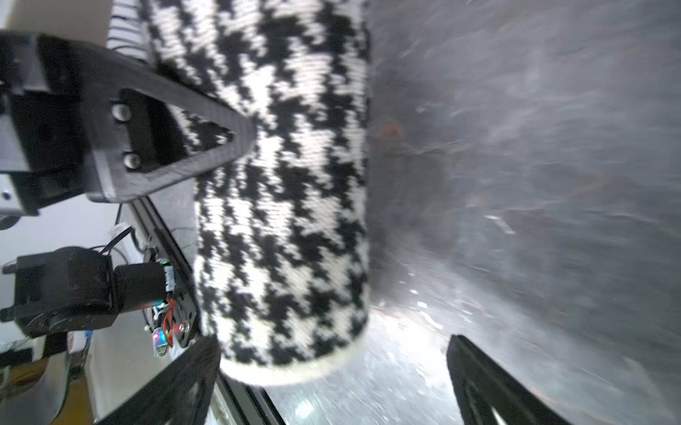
Prompt: From the camera's point of view, which is nearer: the spot at column 382, row 136 or the spot at column 495, row 266?
Response: the spot at column 495, row 266

Prompt: how far away is the spot at column 373, row 329 from the camera in this shot
[inches]
Response: roughly 7.4 in

Prompt: Which is the closer of the two, the spot at column 491, row 128 or the spot at column 123, row 224?
Response: the spot at column 491, row 128

Prompt: 32 in: is the spot at column 181, row 335 farther than that from the camera? Return a boolean.
Response: false

Prompt: How much distance separates the camera from the spot at column 500, row 82 in inches?
Response: roughly 5.9 in

